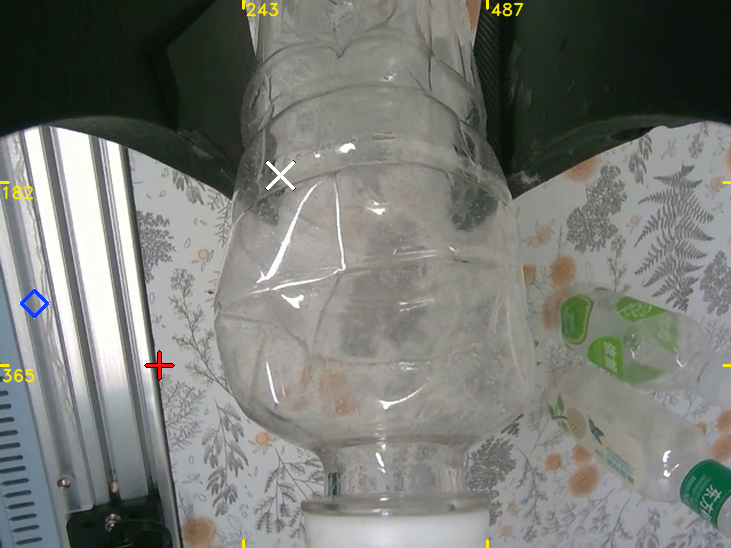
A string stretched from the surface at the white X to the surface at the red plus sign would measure 0.33 meters.
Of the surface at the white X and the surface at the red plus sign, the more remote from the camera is the surface at the red plus sign.
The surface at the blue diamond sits 0.32 meters from the camera.
